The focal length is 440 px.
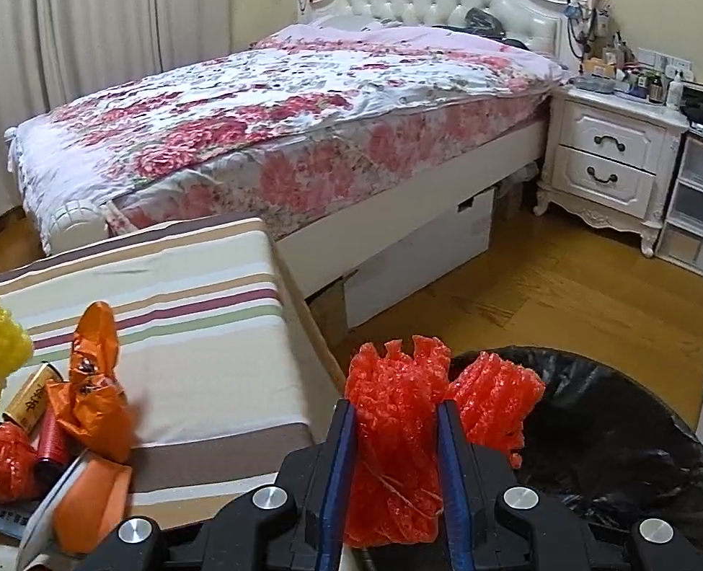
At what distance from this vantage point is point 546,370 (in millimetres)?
345

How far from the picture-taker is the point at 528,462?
1.127ft

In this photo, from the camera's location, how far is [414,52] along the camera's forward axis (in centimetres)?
152.3

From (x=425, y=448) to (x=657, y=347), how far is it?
4.303ft

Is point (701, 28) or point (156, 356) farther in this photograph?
point (701, 28)

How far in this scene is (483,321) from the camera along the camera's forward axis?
123.3 cm

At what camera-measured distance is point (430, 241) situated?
1293 mm

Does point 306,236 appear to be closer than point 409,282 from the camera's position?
Yes

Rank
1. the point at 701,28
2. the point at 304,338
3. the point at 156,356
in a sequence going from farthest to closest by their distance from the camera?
the point at 701,28 > the point at 304,338 > the point at 156,356

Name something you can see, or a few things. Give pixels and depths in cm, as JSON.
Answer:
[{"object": "tabletop", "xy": [224, 344], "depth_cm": 28.6}, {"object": "black-lined bin", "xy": [634, 458], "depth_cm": 29.9}]

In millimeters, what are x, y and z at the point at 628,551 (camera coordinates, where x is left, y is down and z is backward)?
(-48, 47, -56)

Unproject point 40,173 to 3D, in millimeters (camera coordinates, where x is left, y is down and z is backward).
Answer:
(601, -218, -680)

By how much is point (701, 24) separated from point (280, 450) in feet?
6.87

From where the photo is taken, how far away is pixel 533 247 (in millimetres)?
1540

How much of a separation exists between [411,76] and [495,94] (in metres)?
0.27

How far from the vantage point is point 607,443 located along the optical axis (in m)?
0.32

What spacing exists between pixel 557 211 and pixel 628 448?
1665 mm

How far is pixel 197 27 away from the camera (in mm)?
2629
